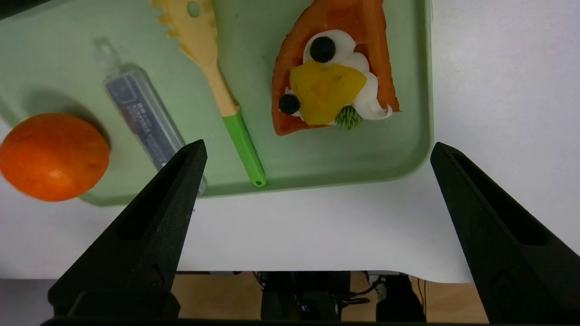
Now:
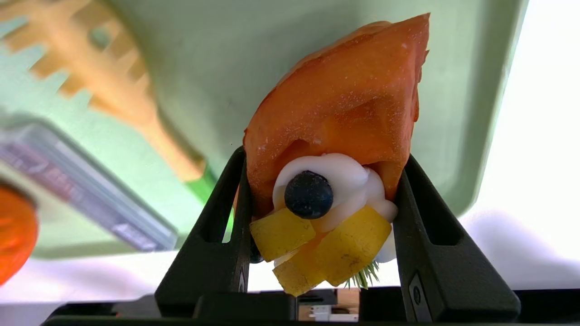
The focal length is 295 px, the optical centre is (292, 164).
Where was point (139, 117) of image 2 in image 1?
[205, 61]
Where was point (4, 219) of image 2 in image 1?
[96, 141]
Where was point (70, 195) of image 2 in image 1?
[142, 127]
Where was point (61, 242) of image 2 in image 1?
[114, 193]
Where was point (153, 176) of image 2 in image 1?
[201, 121]
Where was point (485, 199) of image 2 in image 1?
hidden
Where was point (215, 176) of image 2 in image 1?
[245, 121]
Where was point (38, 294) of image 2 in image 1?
hidden
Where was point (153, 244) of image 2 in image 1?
hidden
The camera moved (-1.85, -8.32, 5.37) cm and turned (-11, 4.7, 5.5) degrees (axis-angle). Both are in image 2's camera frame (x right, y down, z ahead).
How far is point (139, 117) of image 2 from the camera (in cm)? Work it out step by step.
Same point in image 1: (205, 61)
Lens distortion: small
Without the rotation = (205, 61) rotated by (11, -4.7, -5.5) degrees = (155, -1)
Disparity in y = -1 - 117 = -118 px
Pixels from centre = -1 - 164 = -165 px
Depth = (focal length * move down - pixels from centre * move ahead) / disparity = (295 * (-8.32) - (-165) * 5.37) / (-118) = (-2454.4 - (-886.05)) / (-118) = -1568.35 / (-118) = 13.3 cm
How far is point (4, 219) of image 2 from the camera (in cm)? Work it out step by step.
Same point in image 1: (96, 141)
Lens distortion: small
Without the rotation = (96, 141) rotated by (11, -4.7, -5.5) degrees = (48, 101)
Disparity in y = 101 - 219 = -118 px
Pixels from centre = 101 - 164 = -63 px
Depth = (focal length * move down - pixels from centre * move ahead) / disparity = (295 * (-8.32) - (-63) * 5.37) / (-118) = (-2454.4 - (-338.31)) / (-118) = -2116.09 / (-118) = 17.9 cm
